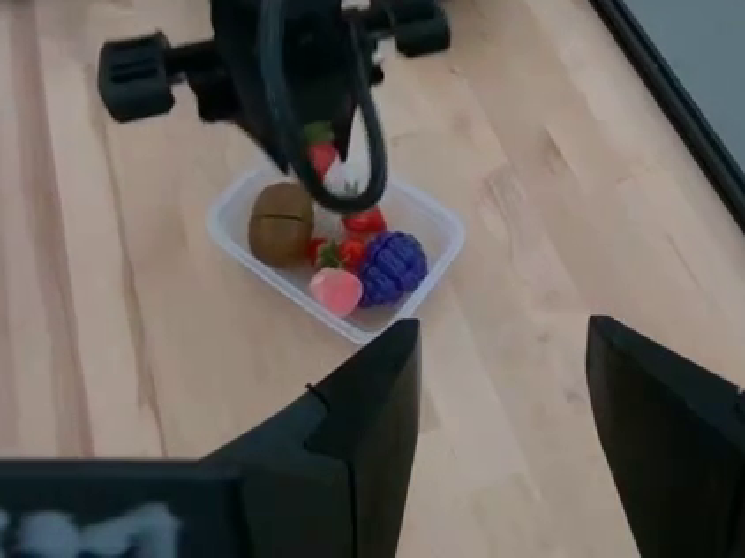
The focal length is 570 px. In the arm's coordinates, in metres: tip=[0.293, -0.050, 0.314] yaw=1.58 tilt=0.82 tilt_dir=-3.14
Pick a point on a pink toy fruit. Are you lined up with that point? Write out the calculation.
Pink toy fruit: pixel (336, 286)
Spot straight below the gripper: (459, 475)
Gap right in the picture ≈ -0.088 m
Gap up in the picture ≈ 0.122 m
Picture right, in the arm's axes = (cos(yaw), sin(yaw)) = (cos(1.58), sin(1.58)) = (-0.009, 1.000)
Picture up, in the arm's axes = (-sin(yaw), cos(yaw)) = (-1.000, -0.009)
Move = gap right × picture right + gap up × picture up = -0.088 × (-0.009, 1.000) + 0.122 × (-1.000, -0.009) = (-0.121, -0.089) m
Target = tip + move = (0.293, -0.050) + (-0.121, -0.089) = (0.172, -0.139) m
Length of the move = √((-0.121)² + (-0.089)²) = 0.150 m
Lined up (within 0.02 m)? 0.150 ≥ 0.02, so no
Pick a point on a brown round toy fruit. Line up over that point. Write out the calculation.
Brown round toy fruit: pixel (281, 221)
Spot straight below the gripper: (459, 475)
Gap right in the picture ≈ -0.132 m
Gap up in the picture ≈ 0.172 m
Picture right, in the arm's axes = (cos(yaw), sin(yaw)) = (cos(1.58), sin(1.58)) = (-0.009, 1.000)
Picture up, in the arm's axes = (-sin(yaw), cos(yaw)) = (-1.000, -0.009)
Move = gap right × picture right + gap up × picture up = -0.132 × (-0.009, 1.000) + 0.172 × (-1.000, -0.009) = (-0.171, -0.134) m
Target = tip + move = (0.293, -0.050) + (-0.171, -0.134) = (0.122, -0.184) m
Length of the move = √((-0.171)² + (-0.134)²) = 0.217 m
Already lined up (within 0.02 m)? 0.217 ≥ 0.02, so no
